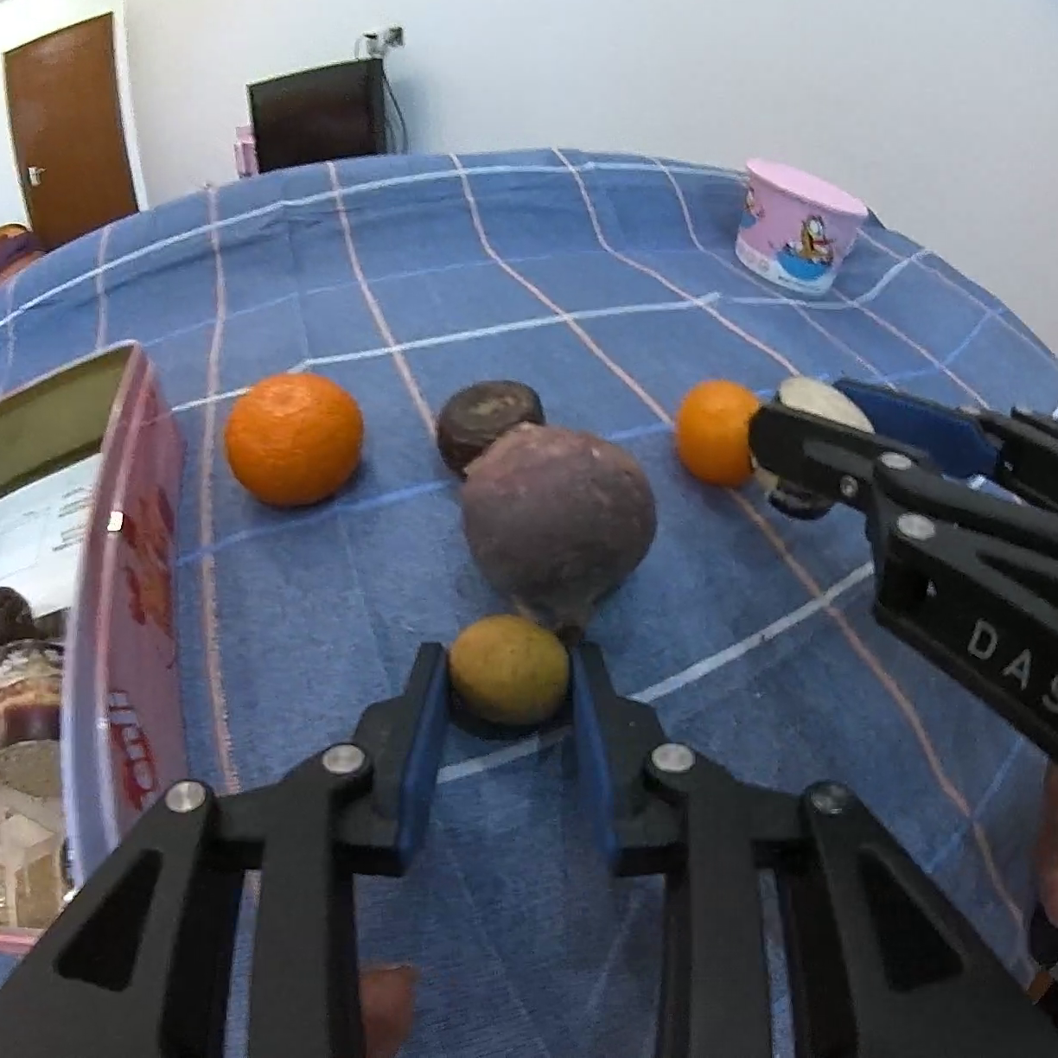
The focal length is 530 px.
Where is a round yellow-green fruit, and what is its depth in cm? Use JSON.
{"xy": [506, 666], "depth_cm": 10.7}
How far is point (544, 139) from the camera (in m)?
1.047
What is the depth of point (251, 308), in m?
0.264
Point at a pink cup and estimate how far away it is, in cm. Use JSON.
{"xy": [799, 225], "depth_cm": 28.9}
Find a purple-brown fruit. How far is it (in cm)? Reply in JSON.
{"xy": [559, 517], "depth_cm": 11.5}
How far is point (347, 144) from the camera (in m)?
1.232
